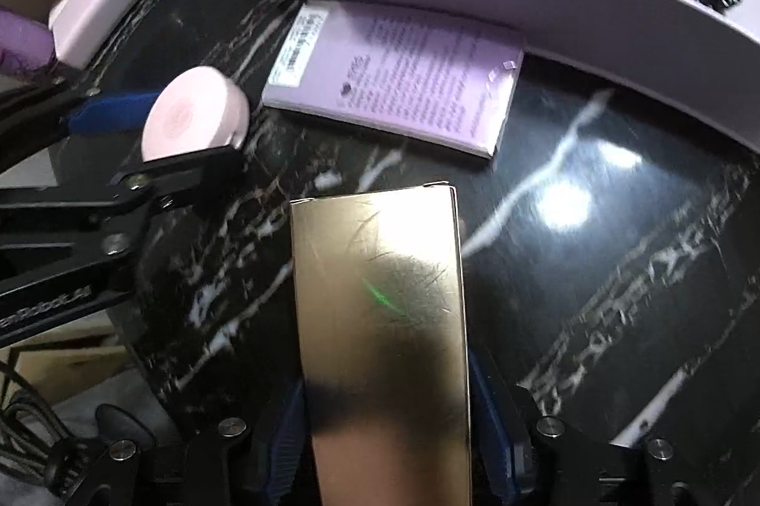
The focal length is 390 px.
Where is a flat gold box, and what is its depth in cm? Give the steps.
Position in the image: (384, 355)
Edges: (301, 369), (467, 357)
Size in pixels = √((467 − 301)² + (369 − 357)²) = 166 px
Actual size ≈ 4.4 cm
Distance = focal length × actual size / size in pixels = 390 × 4.4 / 166 = 10.3 cm
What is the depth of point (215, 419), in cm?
15.2
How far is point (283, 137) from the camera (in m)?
0.150
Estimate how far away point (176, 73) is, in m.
0.168
